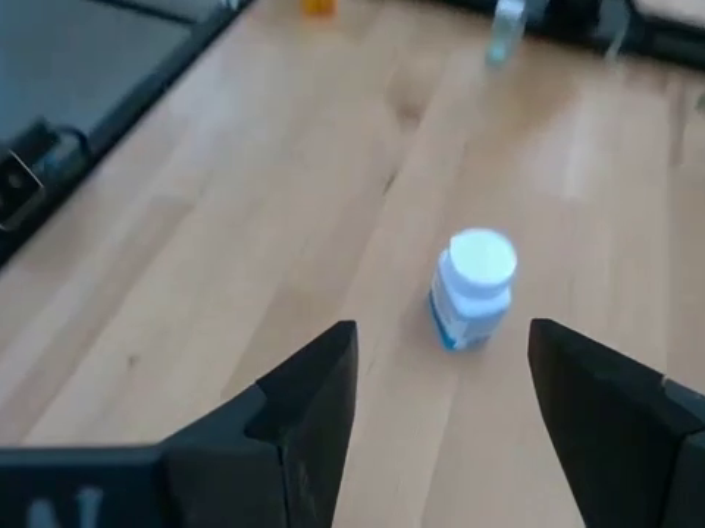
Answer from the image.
Question: How far to the left or right of where the gripper is pointing is the bottle at (472, 283) in inches? No need to be exact. Number only. Positive means left.
Answer: -1

Question: How far ahead along the tool axis is the bottle at (472, 283) from the TCP in inches? No need to be exact. Number only.
Answer: 6

